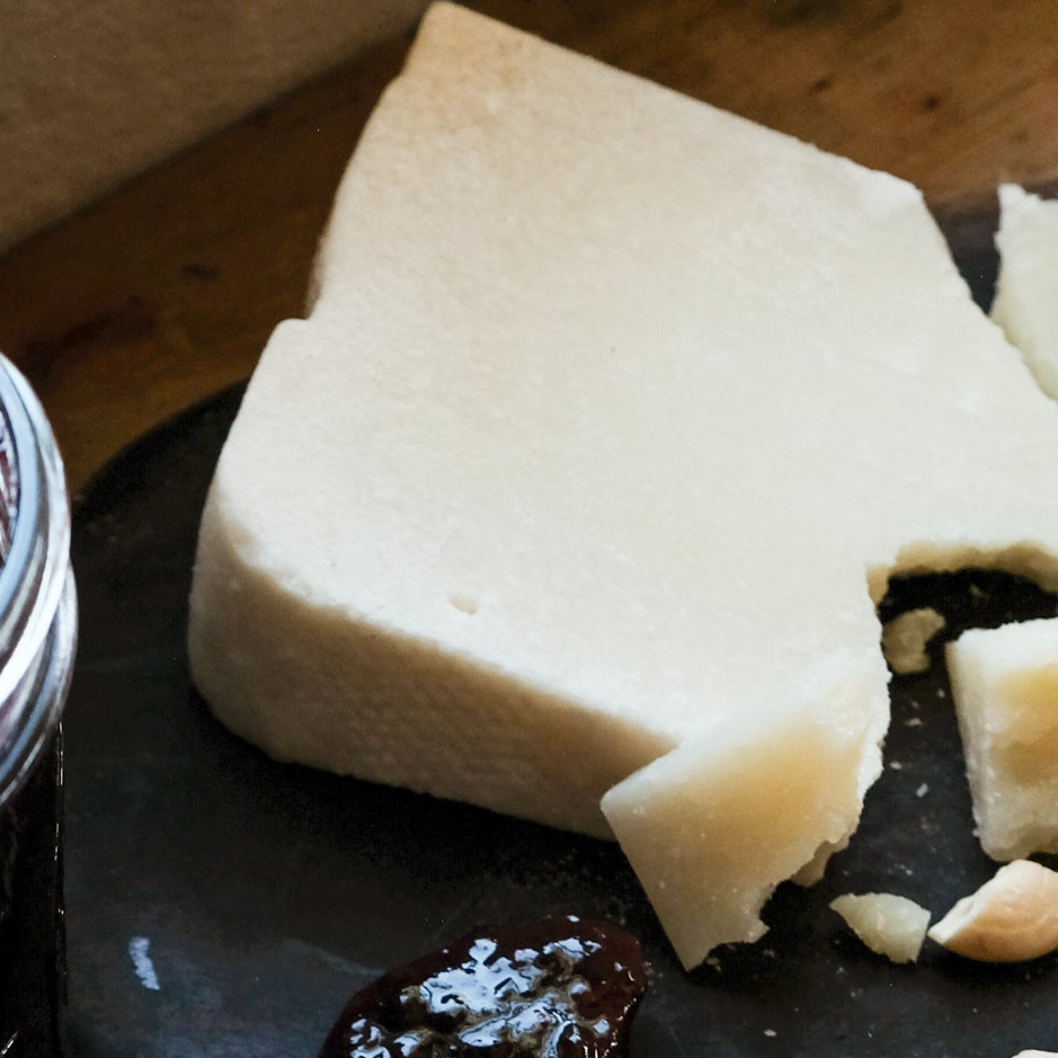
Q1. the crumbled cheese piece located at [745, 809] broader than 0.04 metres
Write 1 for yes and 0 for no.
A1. 0

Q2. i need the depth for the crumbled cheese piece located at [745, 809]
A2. around 0.40 metres

